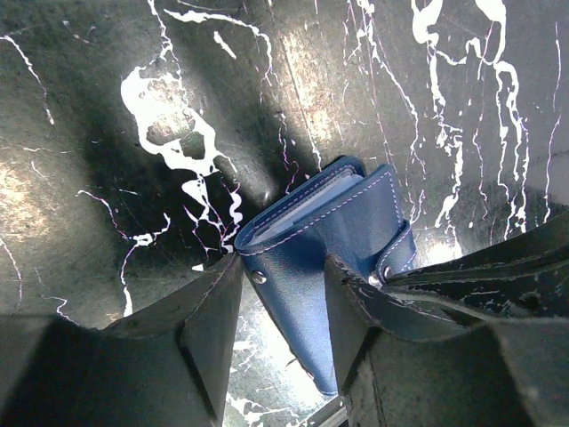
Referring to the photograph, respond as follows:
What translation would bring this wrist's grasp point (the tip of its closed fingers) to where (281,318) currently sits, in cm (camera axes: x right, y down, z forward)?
(0.0, 2.7, 0.9)

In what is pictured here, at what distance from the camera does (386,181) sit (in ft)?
0.52

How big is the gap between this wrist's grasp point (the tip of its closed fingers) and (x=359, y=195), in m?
0.04

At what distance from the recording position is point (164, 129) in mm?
124

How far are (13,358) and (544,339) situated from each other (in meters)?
0.05

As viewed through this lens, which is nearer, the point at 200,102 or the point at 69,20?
the point at 69,20

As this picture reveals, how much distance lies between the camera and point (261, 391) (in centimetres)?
18.2

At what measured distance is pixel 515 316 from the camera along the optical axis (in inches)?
3.76

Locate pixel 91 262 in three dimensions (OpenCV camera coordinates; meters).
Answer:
(-0.071, 0.017, 0.126)

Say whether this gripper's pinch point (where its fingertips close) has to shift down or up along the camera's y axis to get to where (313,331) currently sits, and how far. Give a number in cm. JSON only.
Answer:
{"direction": "down", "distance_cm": 3.4}

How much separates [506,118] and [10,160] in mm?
244

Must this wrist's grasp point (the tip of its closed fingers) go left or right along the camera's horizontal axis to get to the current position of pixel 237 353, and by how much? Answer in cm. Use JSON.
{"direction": "left", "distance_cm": 2.1}

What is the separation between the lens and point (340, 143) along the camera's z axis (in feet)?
0.52

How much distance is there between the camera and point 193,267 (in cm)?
14.4

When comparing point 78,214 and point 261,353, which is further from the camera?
point 261,353

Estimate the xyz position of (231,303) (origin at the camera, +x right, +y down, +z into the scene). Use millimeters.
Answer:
(-20, 32, 127)

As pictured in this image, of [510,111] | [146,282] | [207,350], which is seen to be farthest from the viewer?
[510,111]

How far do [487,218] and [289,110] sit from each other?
16.4 centimetres

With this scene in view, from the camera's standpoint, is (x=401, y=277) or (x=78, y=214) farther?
(x=401, y=277)

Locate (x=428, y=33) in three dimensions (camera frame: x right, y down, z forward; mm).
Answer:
(68, -87, 164)

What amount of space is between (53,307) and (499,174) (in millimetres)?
248

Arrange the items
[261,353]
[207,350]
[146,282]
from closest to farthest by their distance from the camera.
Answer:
[207,350] < [146,282] < [261,353]

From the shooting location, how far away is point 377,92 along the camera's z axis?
0.525 feet

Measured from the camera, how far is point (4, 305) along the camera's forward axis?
11.7 cm

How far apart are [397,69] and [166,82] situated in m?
0.10

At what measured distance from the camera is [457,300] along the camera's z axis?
4.62 inches

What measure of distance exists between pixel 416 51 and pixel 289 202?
0.10m
